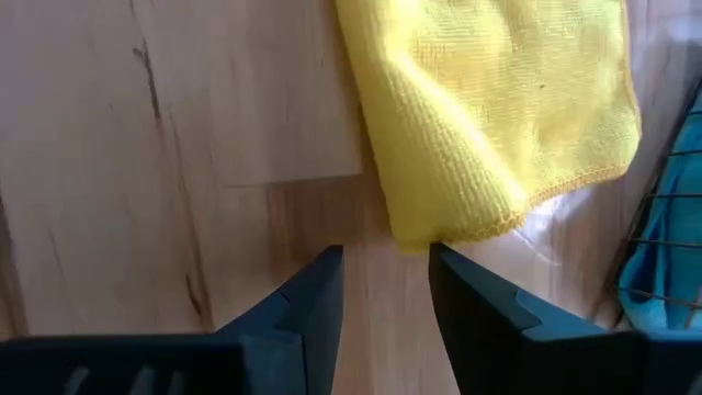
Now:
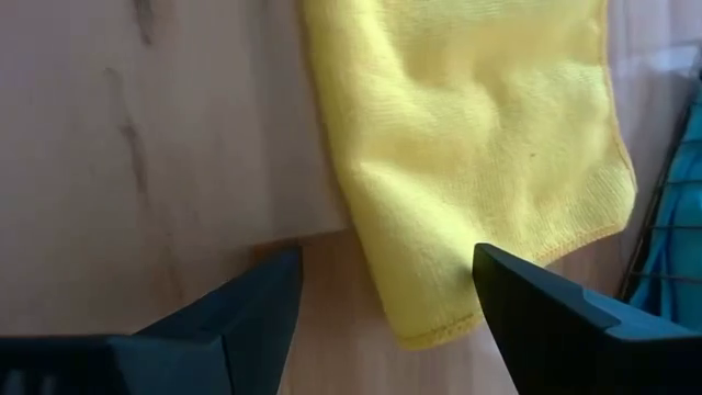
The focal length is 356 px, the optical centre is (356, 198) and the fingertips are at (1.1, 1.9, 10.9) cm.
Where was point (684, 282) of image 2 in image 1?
[681, 248]
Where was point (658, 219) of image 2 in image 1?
[660, 189]
